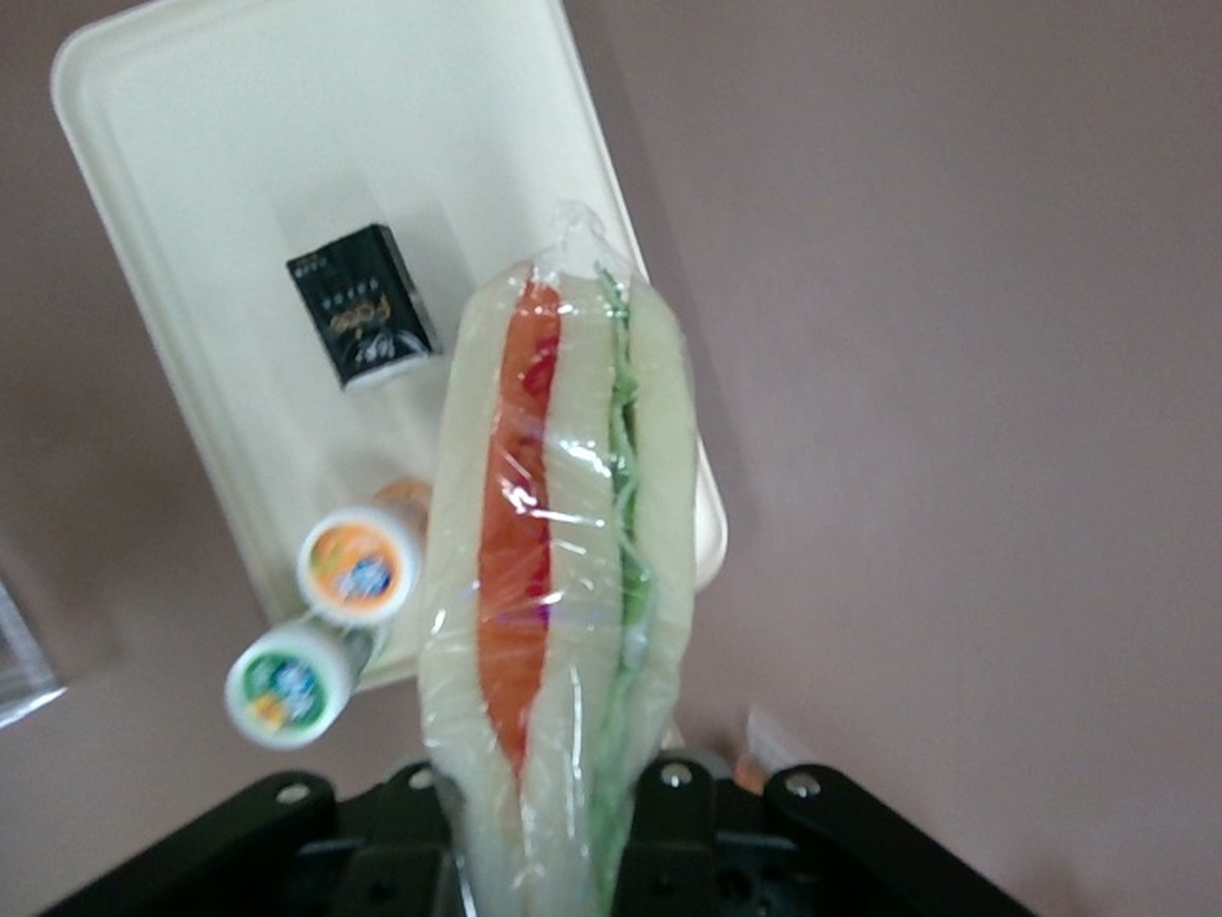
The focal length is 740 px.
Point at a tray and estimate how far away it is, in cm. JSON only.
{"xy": [210, 155], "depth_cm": 38.5}
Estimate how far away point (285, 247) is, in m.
0.392
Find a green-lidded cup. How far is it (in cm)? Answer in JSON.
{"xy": [283, 690], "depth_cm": 35.3}
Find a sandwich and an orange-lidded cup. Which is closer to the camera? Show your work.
Sandwich: at (552, 574), depth ≈ 12.4 cm
Orange-lidded cup: at (359, 564), depth ≈ 33.2 cm
Depths: 12.4 < 33.2
Answer: sandwich
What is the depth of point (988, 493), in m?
0.411
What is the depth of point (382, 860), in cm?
8.3
